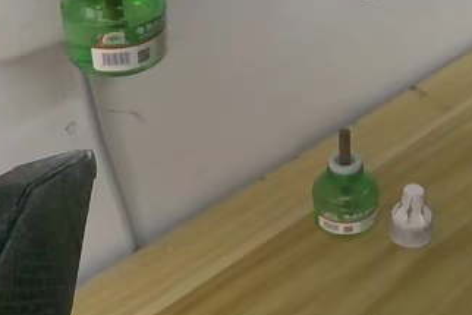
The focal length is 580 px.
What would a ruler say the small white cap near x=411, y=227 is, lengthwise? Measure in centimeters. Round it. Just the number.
4

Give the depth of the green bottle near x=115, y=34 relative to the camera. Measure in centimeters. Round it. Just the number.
21

